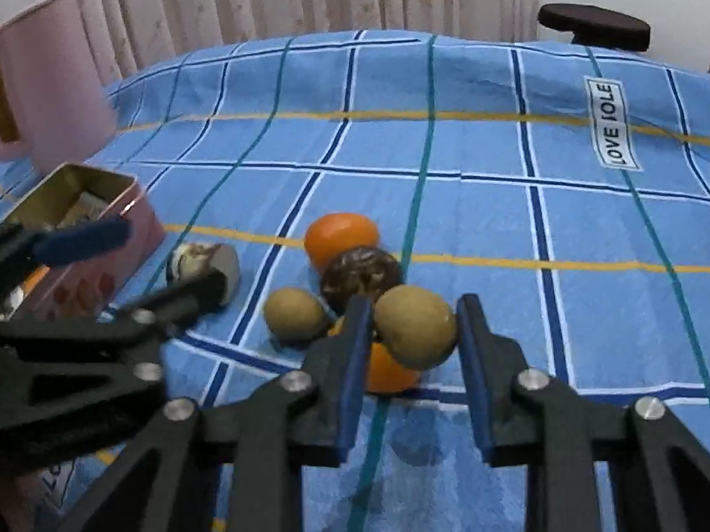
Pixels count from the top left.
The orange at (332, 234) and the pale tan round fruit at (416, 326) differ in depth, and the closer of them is the pale tan round fruit.
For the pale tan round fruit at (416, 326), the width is two centimetres.
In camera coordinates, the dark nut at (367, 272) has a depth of seventeen centimetres.
